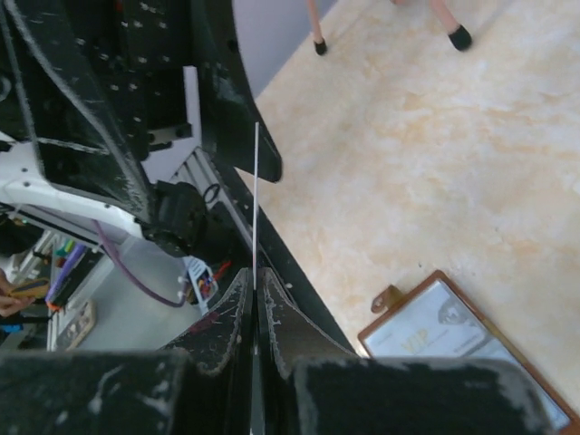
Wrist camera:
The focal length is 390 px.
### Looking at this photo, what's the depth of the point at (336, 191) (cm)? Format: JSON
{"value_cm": 51.0}

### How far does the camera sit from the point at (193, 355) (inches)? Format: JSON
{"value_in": 2.7}

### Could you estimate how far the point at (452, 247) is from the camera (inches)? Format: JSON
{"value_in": 15.0}

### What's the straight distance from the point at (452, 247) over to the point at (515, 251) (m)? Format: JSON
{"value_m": 0.053}

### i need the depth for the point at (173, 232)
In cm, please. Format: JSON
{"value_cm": 48.7}

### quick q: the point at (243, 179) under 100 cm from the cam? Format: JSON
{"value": true}

